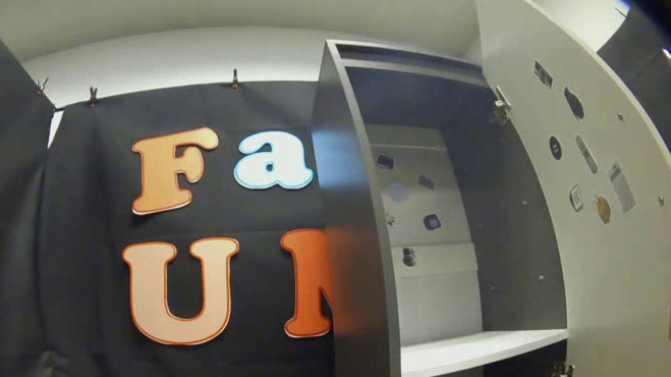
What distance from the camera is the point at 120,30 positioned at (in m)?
1.901

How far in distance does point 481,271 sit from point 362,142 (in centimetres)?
50.0

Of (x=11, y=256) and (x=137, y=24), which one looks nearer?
(x=11, y=256)

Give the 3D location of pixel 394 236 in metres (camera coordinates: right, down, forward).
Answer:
(0.140, 0.122, 0.748)

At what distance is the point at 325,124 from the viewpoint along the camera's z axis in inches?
27.05

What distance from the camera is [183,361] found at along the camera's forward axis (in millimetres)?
628

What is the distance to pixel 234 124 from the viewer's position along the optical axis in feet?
3.369

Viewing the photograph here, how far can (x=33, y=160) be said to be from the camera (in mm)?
694

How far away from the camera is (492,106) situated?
682mm

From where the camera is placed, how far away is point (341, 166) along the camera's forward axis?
58.9cm

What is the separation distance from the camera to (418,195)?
817mm

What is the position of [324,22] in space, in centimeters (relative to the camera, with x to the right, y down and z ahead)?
(1.2, -151.1, 230.5)

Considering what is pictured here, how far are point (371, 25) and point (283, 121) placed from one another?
187.1 centimetres

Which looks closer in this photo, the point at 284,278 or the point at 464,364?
the point at 464,364

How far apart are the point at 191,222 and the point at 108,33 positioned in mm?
2336

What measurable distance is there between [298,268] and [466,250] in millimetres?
428

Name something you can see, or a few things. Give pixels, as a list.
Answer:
- tall grey cabinet door [588, 231]

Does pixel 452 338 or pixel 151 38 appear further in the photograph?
pixel 151 38
